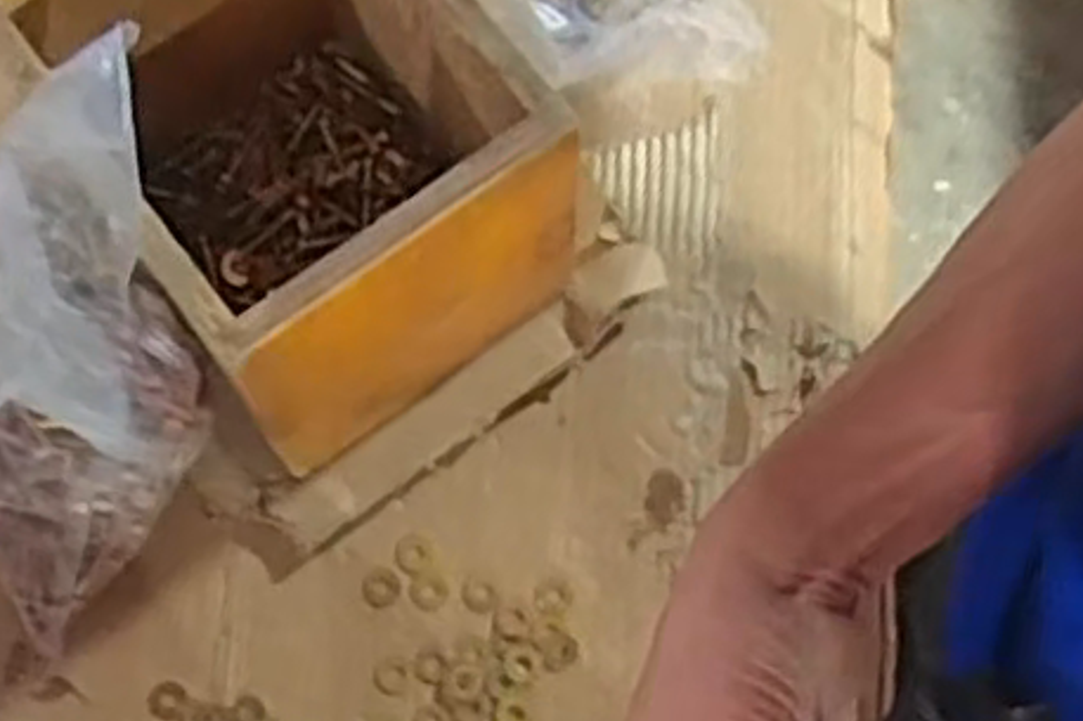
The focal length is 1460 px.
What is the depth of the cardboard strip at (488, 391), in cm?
74.6
